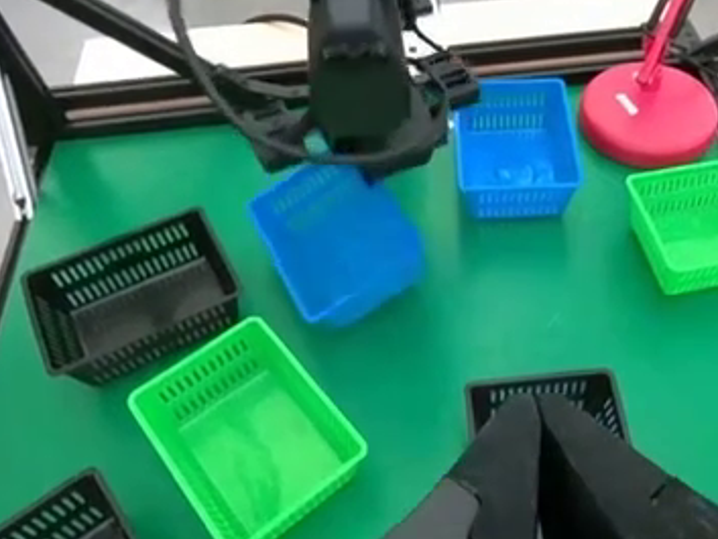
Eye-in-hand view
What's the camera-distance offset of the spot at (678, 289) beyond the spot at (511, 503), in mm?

Close to 481 mm.

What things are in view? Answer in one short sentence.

There are blue, green and black plastic baskets, a round red base with a pole, and dark robot parts on a green surface.

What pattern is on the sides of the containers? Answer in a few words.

Rows of small slots

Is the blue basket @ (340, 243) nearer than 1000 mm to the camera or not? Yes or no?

Yes

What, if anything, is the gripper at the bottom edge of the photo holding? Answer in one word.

Nothing

